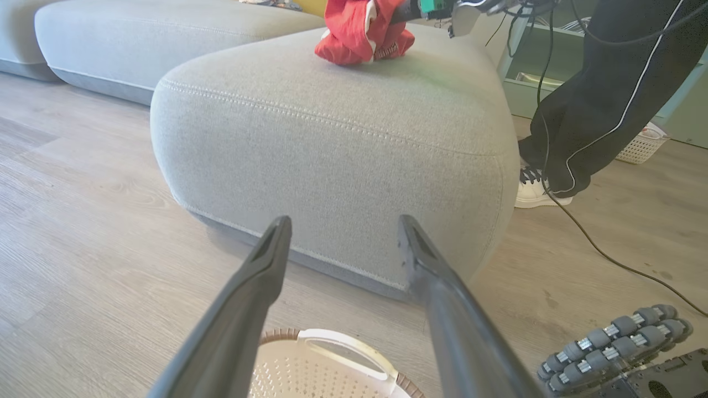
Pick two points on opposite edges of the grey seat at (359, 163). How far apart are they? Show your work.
True size ~ 54.0 cm
Opposite edges: (162, 171), (517, 157)
Size in pixels = sqrt((517 - 162)**2 + (171 - 157)**2) = 355 px
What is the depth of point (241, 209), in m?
0.437
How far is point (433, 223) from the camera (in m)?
0.327
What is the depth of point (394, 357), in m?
0.434
